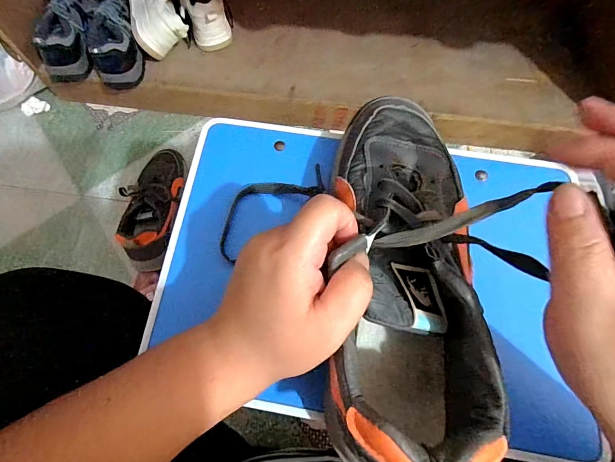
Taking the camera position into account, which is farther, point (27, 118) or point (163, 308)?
point (27, 118)

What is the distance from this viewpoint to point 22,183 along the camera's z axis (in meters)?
0.758

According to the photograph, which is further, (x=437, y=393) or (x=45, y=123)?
(x=45, y=123)

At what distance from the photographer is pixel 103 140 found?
802 millimetres

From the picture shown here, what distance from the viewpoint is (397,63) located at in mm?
775

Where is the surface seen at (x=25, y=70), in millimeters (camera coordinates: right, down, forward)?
(-623, -354, 722)

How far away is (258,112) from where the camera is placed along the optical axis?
2.463ft

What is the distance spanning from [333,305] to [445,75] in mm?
740

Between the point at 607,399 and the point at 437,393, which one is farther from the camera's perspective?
the point at 437,393

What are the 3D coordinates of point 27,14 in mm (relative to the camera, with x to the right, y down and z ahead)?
(-561, -433, 652)

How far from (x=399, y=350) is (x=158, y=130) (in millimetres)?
772

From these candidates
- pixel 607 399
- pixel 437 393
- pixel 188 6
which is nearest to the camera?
pixel 607 399

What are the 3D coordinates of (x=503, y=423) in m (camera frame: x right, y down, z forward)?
(0.097, 0.096, 0.191)

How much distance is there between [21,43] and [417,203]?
85.8 centimetres

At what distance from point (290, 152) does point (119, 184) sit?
607 millimetres

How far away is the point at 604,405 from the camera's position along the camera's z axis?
15.9 centimetres

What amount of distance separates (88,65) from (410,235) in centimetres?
79.9

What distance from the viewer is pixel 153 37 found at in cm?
67.9

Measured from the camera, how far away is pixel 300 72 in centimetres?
76.9

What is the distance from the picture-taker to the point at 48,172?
769mm

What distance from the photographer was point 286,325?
0.596 feet

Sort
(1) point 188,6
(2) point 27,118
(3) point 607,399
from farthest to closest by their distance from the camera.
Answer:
(2) point 27,118, (1) point 188,6, (3) point 607,399

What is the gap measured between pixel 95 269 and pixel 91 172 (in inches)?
9.08
